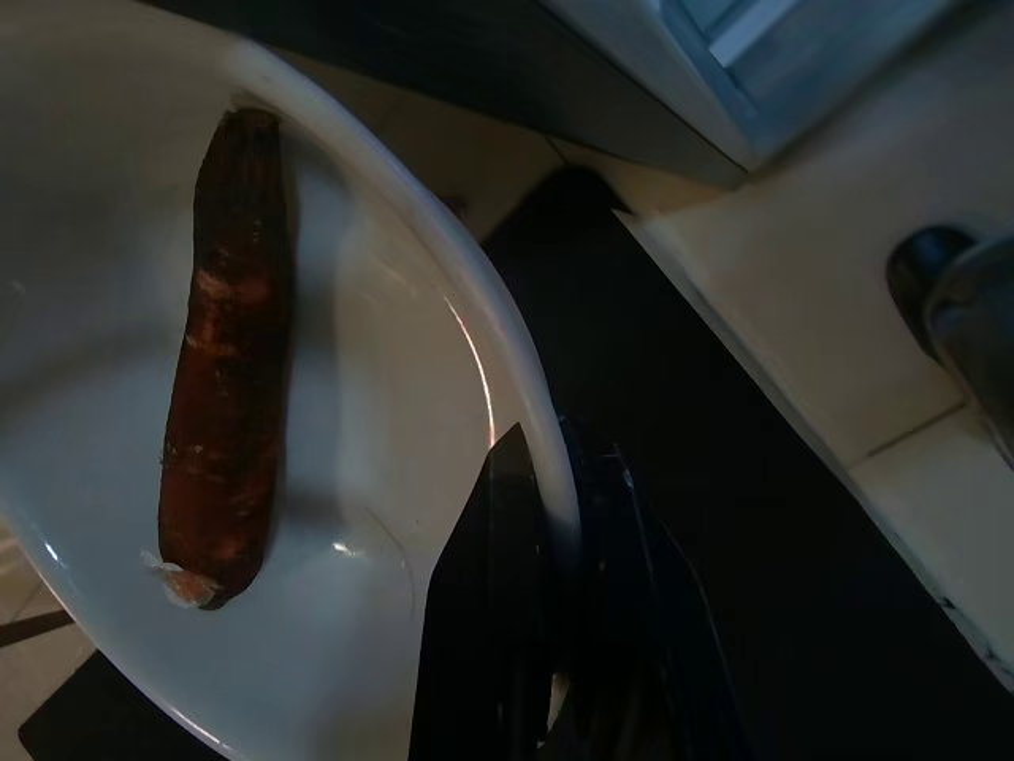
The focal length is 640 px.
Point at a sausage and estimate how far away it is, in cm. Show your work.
Position in the image: (232, 357)
Edges: (180, 354), (290, 363)
Apparent size = √((290 - 180)² + (363 - 354)²) = 110 px
True size ≈ 2.3 cm
Distance from the camera = focal length × true size / apparent size = 640 × 2.3 / 110 = 13.4 cm
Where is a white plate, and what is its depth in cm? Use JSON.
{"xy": [396, 317], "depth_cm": 11.7}
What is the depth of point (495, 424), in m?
0.109
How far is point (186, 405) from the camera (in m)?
0.132
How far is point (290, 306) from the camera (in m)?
0.125
